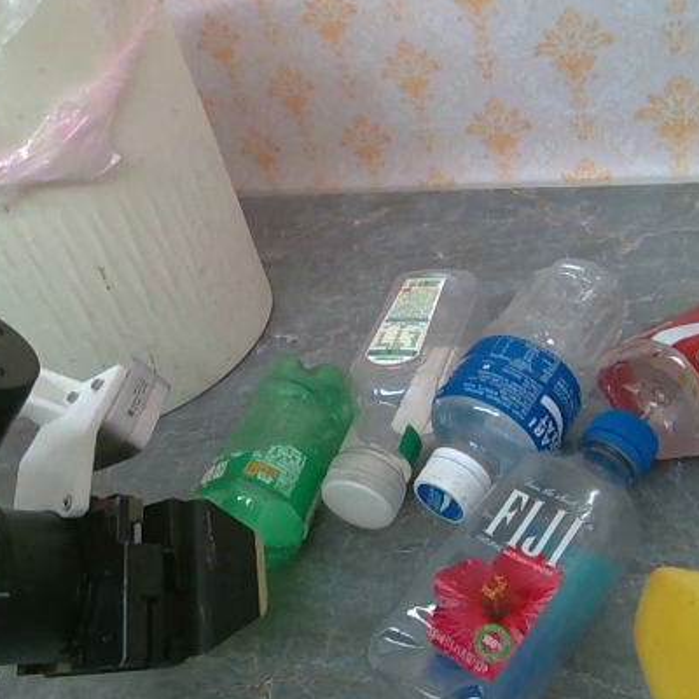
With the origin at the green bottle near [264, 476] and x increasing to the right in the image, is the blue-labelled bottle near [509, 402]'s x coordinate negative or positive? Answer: positive
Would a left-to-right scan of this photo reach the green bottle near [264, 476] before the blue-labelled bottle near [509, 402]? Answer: yes
